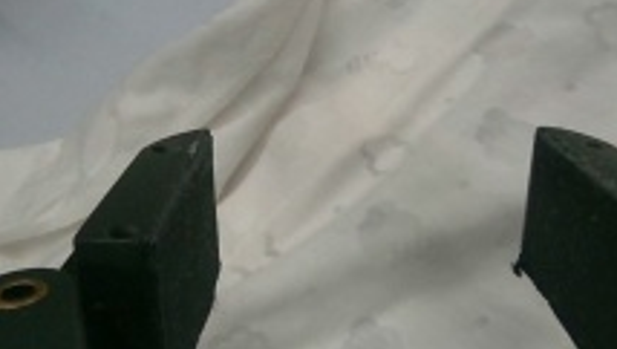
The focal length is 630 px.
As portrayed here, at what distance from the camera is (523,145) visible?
0.156 m

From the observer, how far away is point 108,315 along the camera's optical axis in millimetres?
76

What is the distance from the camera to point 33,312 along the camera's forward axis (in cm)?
6.9

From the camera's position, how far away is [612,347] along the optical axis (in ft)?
0.264

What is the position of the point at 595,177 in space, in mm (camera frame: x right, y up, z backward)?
(40, 0, -86)

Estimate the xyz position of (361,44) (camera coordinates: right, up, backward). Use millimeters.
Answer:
(16, 39, -189)

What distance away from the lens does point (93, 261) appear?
74mm

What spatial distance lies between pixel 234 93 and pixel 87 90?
8.0 cm

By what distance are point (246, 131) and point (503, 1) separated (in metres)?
0.083

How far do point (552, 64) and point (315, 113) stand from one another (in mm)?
65

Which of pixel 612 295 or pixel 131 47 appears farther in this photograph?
pixel 131 47

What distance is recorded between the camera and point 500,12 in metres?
0.179

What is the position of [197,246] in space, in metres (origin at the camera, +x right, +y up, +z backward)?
(-0.016, -0.011, -0.094)

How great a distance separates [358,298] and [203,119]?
2.57 inches

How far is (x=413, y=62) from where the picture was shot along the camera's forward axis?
0.181m

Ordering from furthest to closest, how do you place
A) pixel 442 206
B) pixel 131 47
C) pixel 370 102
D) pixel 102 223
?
1. pixel 131 47
2. pixel 370 102
3. pixel 442 206
4. pixel 102 223

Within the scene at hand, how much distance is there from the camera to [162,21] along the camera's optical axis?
23.2 cm

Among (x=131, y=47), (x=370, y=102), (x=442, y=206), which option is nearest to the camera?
(x=442, y=206)

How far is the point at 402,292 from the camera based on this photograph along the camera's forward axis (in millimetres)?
155

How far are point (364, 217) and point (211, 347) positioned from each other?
5.3 centimetres

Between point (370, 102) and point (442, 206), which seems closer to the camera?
point (442, 206)

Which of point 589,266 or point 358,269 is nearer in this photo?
point 589,266

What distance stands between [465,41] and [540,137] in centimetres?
8.3
